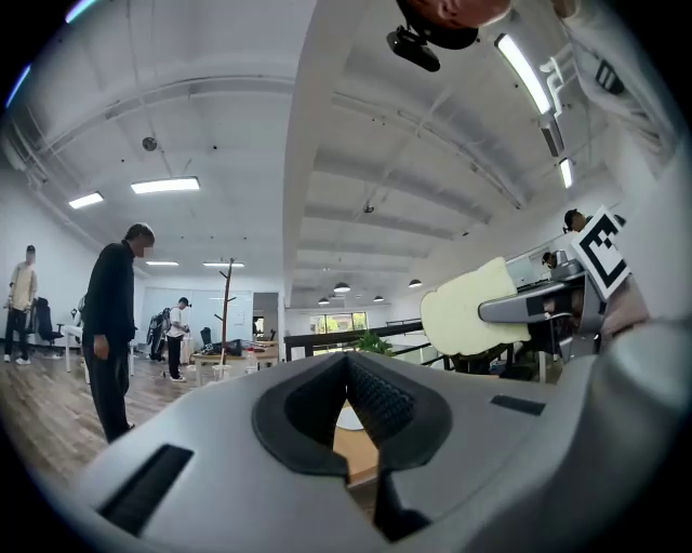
1. From the camera's point of view, is the surface at (268, 315) or the bread @ (473, 315) farther away?
the surface at (268, 315)
2. From the camera's point of view, is the surface at (357, 338) or the surface at (248, 244) farther away?
the surface at (248, 244)
3. From the camera's point of view, is the surface at (401, 240) or the surface at (434, 176) farther away?
the surface at (401, 240)
4. From the camera's point of view, is the surface at (475, 214) or the surface at (420, 251) farther away?
the surface at (420, 251)
5. For the log: distance between the surface at (248, 244) and the surface at (475, 214)? Round it. Say it as you would aloud.
seven hundred nineteen centimetres
